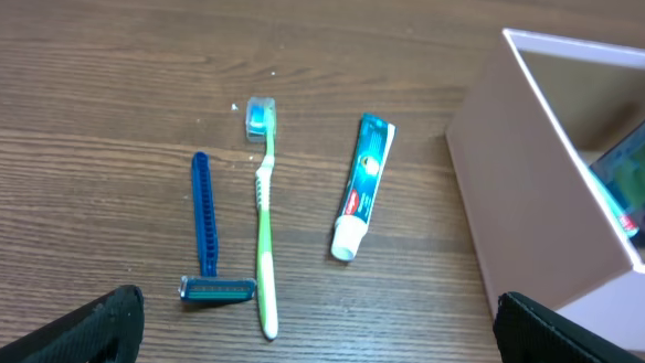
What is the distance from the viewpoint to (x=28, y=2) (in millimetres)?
366

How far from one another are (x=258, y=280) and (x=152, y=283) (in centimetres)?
6.1

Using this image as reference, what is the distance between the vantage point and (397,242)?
0.251m

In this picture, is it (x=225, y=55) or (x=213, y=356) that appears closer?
(x=213, y=356)

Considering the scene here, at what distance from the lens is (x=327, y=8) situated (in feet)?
1.485

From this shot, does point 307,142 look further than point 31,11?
No

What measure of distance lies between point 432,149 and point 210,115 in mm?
194

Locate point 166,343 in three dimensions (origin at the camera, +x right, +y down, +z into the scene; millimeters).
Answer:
(-83, 86, 191)

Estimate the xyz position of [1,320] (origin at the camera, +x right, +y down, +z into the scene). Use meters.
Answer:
(-0.167, 0.072, 0.186)

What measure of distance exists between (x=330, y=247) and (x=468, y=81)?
269 millimetres

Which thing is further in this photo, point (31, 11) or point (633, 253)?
point (31, 11)

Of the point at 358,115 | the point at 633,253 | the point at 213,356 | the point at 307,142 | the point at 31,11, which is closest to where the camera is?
the point at 633,253

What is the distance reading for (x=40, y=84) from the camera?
296 mm

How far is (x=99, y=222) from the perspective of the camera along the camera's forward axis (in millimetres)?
228

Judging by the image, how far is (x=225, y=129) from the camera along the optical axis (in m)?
0.294

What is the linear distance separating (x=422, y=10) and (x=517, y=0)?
192mm

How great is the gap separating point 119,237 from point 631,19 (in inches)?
30.87

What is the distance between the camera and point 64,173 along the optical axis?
0.246 metres

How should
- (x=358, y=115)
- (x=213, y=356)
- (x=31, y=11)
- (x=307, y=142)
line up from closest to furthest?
(x=213, y=356), (x=307, y=142), (x=358, y=115), (x=31, y=11)

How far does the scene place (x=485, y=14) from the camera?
0.508 m

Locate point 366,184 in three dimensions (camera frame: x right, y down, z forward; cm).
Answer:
(3.1, 0.2, 25.4)

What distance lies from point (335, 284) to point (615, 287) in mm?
140

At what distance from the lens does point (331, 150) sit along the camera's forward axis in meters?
0.297
